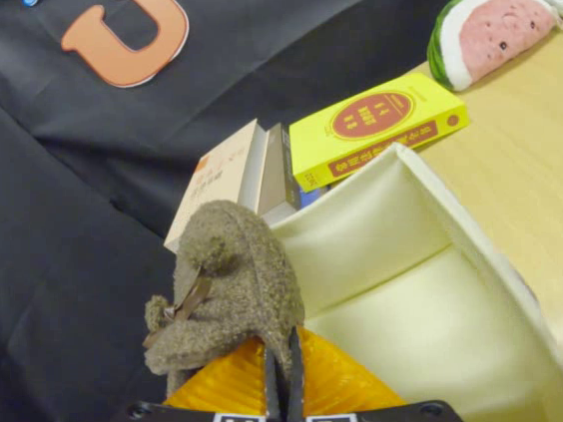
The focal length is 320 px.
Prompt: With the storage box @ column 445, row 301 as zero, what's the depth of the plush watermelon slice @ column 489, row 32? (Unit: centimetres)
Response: The additional distance from the camera to the plush watermelon slice @ column 489, row 32, beyond the storage box @ column 445, row 301, is 10.4 centimeters.

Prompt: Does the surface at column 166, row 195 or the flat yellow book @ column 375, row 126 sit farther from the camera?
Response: Comparing the flat yellow book @ column 375, row 126 and the surface at column 166, row 195, the more distant object is the surface at column 166, row 195.

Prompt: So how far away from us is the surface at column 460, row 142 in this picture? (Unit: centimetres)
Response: The photo places the surface at column 460, row 142 at a depth of 38.7 centimeters.

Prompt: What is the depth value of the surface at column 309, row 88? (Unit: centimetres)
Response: The distance between the lens and the surface at column 309, row 88 is 71.6 centimeters.

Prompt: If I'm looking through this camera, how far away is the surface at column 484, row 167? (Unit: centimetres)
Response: Looking through the camera, the surface at column 484, row 167 is about 33.1 centimeters away.

